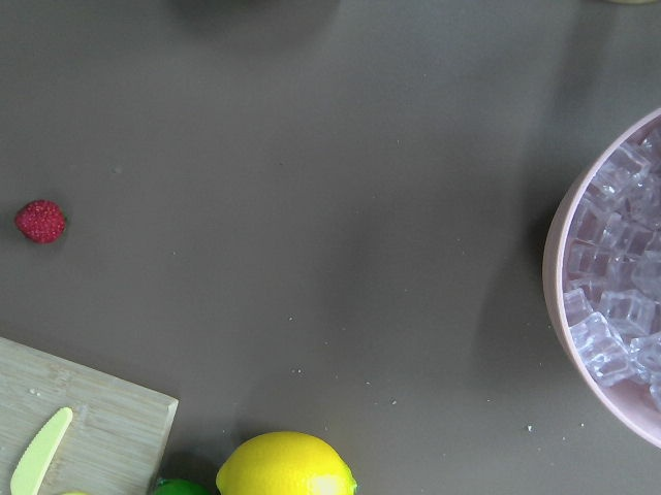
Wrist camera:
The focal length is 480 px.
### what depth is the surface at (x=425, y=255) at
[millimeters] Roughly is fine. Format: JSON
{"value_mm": 347}

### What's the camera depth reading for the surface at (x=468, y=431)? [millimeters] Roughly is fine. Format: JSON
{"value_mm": 347}

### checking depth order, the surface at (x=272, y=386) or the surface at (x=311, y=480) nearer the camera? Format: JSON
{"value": "surface at (x=311, y=480)"}

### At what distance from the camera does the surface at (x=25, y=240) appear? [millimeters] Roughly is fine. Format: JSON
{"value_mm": 366}

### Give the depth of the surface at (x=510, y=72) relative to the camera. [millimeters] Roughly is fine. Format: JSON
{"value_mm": 341}

